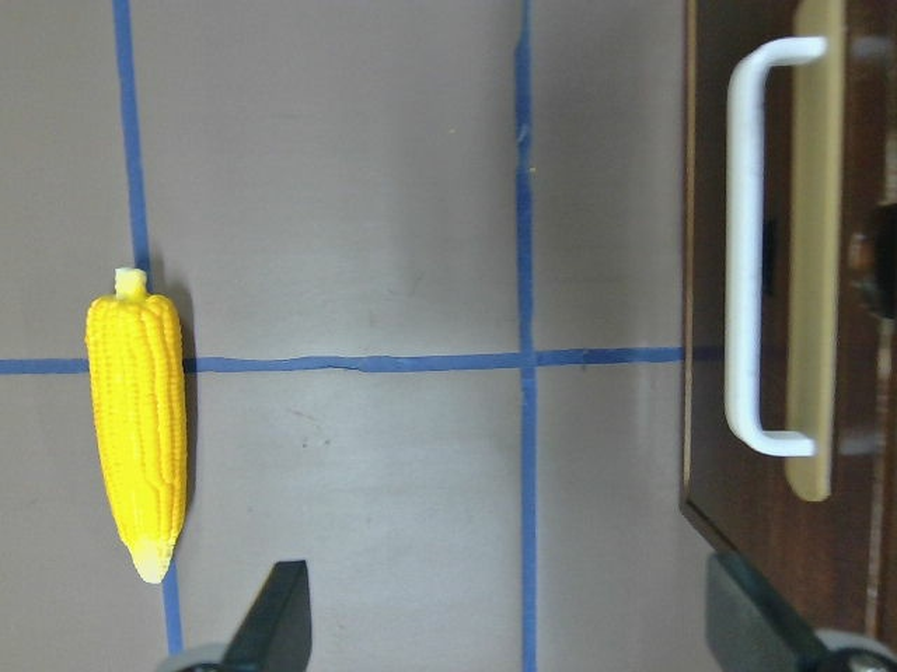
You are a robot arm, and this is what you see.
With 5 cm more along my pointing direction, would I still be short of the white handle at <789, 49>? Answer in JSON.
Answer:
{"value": true}
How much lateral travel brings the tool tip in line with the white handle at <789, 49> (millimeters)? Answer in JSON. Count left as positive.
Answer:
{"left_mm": -116}
